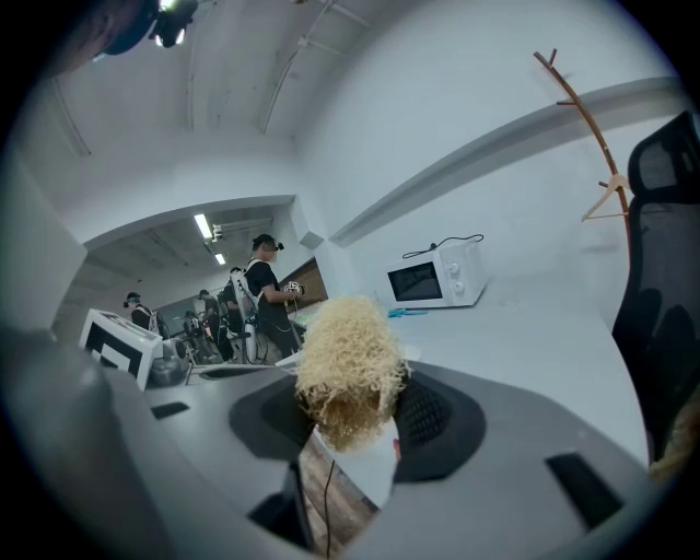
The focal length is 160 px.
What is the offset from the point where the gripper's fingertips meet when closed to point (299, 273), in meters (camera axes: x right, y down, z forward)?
(-1.102, -0.084, 3.040)

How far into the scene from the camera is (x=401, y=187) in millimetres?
1015

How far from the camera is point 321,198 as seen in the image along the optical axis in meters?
1.685

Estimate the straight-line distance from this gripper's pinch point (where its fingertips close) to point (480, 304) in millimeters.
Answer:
663

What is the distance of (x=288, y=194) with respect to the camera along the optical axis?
167.9 cm

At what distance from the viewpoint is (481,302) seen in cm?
56.2

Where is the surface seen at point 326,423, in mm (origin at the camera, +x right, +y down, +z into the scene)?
(-17, 87, 77)

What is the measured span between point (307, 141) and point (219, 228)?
7.939 feet

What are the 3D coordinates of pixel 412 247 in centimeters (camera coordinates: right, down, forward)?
(43.0, -20.9, 119.4)

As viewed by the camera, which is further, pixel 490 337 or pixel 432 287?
pixel 432 287

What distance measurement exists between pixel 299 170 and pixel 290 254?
1.537 meters

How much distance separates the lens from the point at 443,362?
34.9 centimetres

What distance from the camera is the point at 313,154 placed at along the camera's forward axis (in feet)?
5.181

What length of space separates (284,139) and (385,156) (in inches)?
65.27

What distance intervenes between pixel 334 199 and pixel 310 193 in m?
0.452

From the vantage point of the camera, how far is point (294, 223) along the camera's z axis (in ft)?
6.321

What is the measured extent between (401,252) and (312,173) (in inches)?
54.03

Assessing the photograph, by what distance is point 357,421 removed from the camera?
83mm

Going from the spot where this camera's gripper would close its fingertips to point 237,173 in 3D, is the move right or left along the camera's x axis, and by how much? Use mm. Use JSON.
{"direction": "left", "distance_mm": 1222}

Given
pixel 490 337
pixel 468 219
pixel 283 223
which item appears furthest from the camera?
pixel 283 223

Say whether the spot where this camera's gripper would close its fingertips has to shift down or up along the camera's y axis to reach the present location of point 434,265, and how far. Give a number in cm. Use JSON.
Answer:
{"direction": "up", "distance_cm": 9.4}

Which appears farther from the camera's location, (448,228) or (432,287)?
(448,228)

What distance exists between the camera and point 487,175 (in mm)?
679

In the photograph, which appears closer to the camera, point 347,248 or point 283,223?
point 347,248

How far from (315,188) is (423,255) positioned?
1570 millimetres

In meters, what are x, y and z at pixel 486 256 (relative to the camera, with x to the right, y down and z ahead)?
(0.756, -0.110, 0.810)

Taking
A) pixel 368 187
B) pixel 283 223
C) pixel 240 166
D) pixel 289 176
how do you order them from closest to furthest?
pixel 368 187, pixel 240 166, pixel 289 176, pixel 283 223
